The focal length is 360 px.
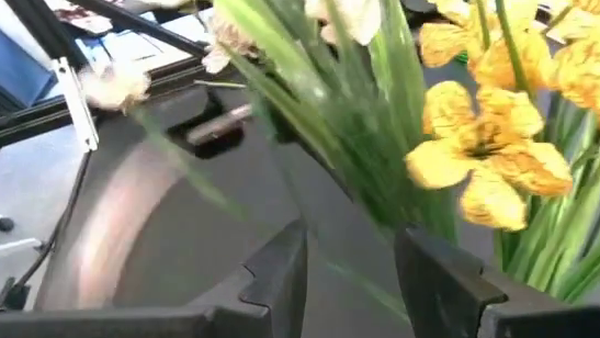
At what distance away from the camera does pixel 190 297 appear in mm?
342

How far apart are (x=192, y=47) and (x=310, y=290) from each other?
482 mm

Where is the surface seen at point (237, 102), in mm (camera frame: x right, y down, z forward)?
(-98, -105, 572)

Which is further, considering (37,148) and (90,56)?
(37,148)

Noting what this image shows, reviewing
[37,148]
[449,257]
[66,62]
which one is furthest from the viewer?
[37,148]

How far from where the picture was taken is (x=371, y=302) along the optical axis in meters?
0.297

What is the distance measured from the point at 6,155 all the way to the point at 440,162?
3.003m

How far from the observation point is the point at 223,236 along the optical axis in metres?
0.386

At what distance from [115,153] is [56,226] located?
0.135m

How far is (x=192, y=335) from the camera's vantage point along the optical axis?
0.035m

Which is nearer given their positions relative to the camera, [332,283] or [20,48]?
[332,283]

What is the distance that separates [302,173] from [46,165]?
2.323m

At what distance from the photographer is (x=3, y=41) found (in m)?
2.763

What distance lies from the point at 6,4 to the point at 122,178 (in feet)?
0.953

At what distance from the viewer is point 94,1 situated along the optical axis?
21.50 inches

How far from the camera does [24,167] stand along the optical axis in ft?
7.333

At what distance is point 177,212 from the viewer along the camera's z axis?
429mm

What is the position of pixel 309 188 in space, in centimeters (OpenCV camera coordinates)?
(1.2, 2.2, 40.8)

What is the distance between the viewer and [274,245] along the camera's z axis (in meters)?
0.087

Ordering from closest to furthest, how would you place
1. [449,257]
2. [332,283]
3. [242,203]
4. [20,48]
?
1. [449,257]
2. [332,283]
3. [242,203]
4. [20,48]

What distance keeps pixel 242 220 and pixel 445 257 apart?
33.6 cm

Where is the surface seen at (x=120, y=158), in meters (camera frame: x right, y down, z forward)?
(-0.262, -0.015, 0.538)

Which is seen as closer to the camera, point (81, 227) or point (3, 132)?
point (81, 227)
